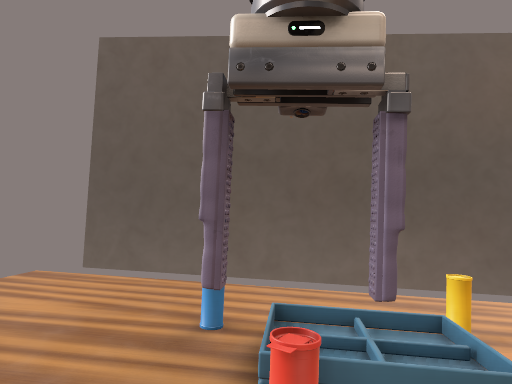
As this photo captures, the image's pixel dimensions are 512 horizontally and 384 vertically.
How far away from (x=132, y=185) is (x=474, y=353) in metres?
5.458

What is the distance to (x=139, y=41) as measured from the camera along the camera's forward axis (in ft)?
17.972

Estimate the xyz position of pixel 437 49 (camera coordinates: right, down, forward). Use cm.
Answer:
(256.8, -201.6, 497.7)

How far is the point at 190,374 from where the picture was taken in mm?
289

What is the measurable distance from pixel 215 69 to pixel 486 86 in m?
3.851

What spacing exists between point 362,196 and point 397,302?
15.014 ft

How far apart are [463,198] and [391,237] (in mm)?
5399

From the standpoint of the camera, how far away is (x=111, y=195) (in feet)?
17.621

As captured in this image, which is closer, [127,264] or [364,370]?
[364,370]

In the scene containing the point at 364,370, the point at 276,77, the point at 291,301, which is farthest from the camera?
the point at 291,301

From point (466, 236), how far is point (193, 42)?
4.826m

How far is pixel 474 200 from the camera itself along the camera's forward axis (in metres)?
4.798

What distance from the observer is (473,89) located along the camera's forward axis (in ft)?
16.042

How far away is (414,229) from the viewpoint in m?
4.859

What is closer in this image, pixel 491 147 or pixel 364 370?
pixel 364 370

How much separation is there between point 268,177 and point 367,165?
1.414 m

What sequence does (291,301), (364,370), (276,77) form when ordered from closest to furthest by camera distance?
(276,77) → (364,370) → (291,301)

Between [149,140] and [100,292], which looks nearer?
[100,292]

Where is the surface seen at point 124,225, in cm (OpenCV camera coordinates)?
(-198.8, 50.7, 531.8)

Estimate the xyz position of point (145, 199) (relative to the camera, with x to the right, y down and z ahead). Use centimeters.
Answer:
(-166.8, 11.3, 530.8)

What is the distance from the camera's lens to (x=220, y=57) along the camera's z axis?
5318mm

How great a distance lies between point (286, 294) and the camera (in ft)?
1.936

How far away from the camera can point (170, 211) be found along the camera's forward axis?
206.85 inches
